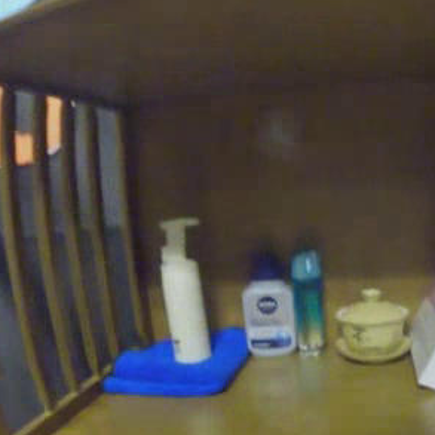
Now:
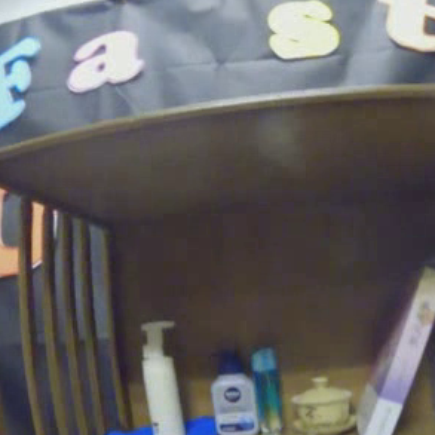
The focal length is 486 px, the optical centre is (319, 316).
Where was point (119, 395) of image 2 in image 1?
[135, 301]
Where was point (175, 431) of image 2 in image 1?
[199, 349]
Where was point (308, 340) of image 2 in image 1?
[359, 242]
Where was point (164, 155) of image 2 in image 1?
[180, 19]
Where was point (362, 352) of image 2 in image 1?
[423, 259]
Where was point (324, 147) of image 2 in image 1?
[397, 13]
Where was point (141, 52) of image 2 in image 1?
out of view
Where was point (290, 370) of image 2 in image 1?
[336, 278]
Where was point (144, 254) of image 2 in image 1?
[166, 142]
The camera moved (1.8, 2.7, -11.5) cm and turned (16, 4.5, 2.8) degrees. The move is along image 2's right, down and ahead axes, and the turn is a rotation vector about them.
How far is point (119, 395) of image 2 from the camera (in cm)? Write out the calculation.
Match in image 1: (135, 301)
Lens distortion: too large to triangulate
Depth ≈ 68.8 cm
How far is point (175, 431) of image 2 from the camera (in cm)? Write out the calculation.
Match in image 1: (199, 349)
Lens distortion: too large to triangulate
Depth ≈ 62.5 cm
